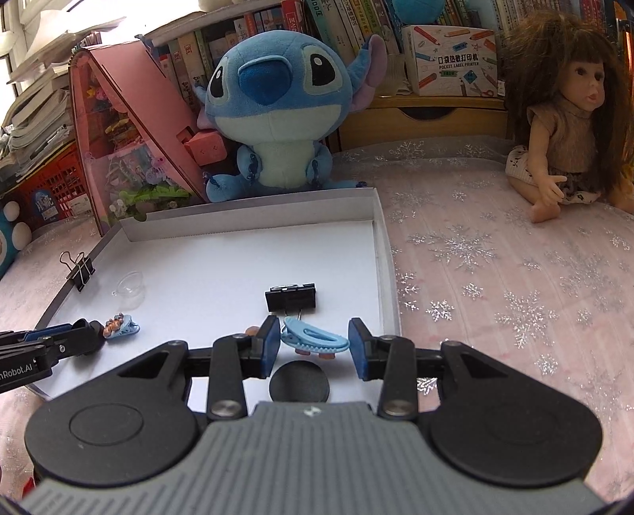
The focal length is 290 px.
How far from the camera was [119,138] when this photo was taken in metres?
0.27

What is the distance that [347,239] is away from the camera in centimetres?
25.1

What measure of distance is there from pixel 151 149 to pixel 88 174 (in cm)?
10.6

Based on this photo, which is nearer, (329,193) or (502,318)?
(502,318)

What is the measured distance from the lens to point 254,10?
27.6 cm

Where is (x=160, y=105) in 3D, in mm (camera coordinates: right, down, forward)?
(-173, -165, 270)

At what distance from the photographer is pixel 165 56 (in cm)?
30.4

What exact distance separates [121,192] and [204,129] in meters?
0.13

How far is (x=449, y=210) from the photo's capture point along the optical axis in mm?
265

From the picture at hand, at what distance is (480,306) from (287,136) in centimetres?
21.4

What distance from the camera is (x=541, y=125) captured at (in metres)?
0.23

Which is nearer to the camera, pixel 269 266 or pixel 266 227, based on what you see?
pixel 269 266

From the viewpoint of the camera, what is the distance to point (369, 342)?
10.1 cm

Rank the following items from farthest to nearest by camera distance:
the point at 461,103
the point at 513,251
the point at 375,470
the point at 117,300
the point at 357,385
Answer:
the point at 461,103 → the point at 117,300 → the point at 513,251 → the point at 357,385 → the point at 375,470

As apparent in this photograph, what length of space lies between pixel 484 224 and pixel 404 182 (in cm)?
10.3

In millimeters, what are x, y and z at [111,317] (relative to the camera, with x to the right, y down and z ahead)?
(-186, 59, 221)

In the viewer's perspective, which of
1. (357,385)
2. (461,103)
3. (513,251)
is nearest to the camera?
(357,385)

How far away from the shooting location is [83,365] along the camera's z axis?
0.591 feet

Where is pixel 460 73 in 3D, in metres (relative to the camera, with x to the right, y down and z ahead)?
(0.186, -0.228, 0.290)

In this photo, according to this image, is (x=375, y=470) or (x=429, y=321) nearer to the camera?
(x=375, y=470)

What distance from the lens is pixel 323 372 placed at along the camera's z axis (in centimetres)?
15.5

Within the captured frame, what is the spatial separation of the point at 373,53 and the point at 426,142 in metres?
0.13

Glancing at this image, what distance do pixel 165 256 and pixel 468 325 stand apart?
28.1cm
